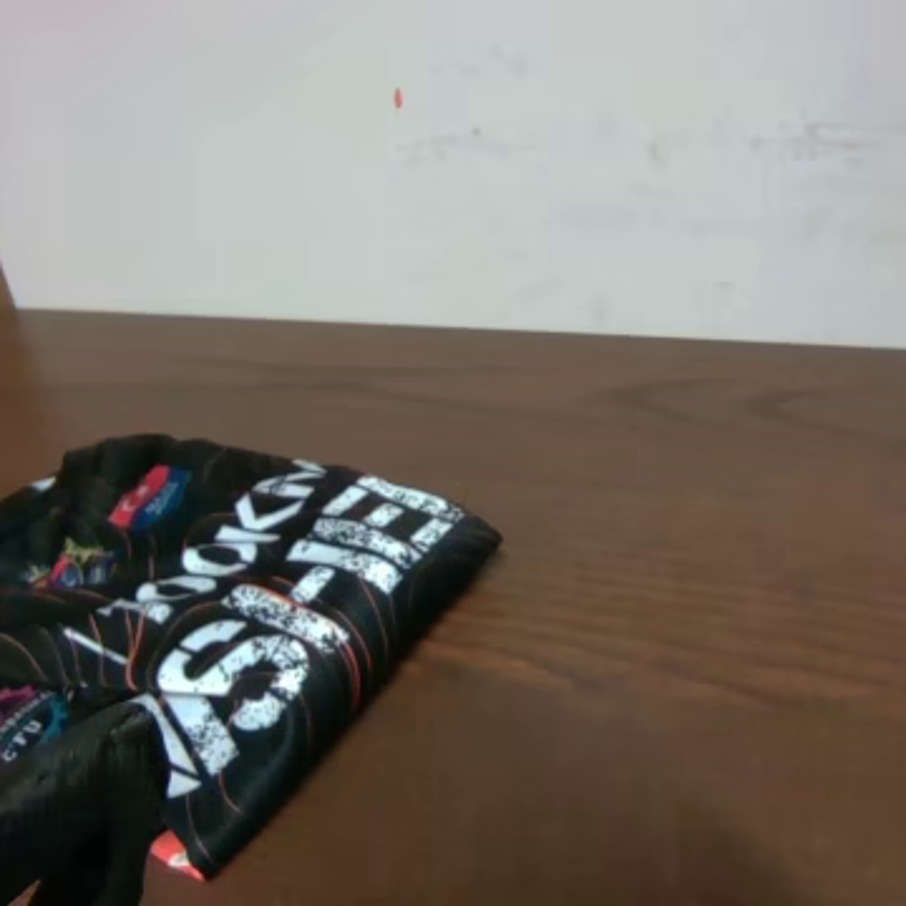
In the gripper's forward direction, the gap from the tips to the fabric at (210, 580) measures 199 mm.
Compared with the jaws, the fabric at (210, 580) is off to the left.
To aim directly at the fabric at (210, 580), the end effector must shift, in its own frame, down.
